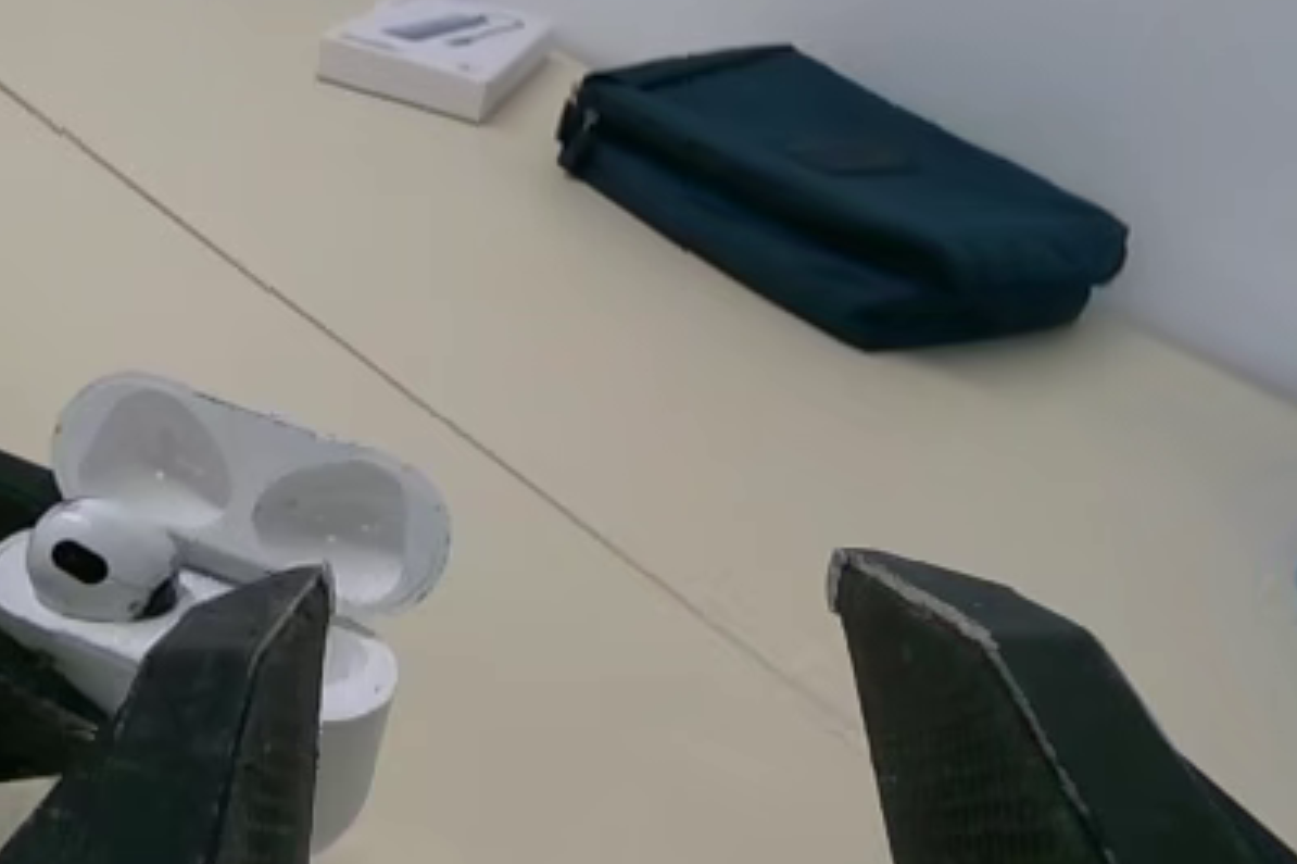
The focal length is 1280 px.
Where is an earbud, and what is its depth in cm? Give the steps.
Location: (99, 565)
Opposite edges: (27, 560), (177, 560)
Size in the image = 177 - 27 = 150 px
Actual size ≈ 1.7 cm
Distance from the camera = focal length * actual size / size in the image = 1280 * 1.7 / 150 = 14.5 cm
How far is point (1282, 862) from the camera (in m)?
0.063
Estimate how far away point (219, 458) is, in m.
0.149
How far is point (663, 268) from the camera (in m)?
0.563
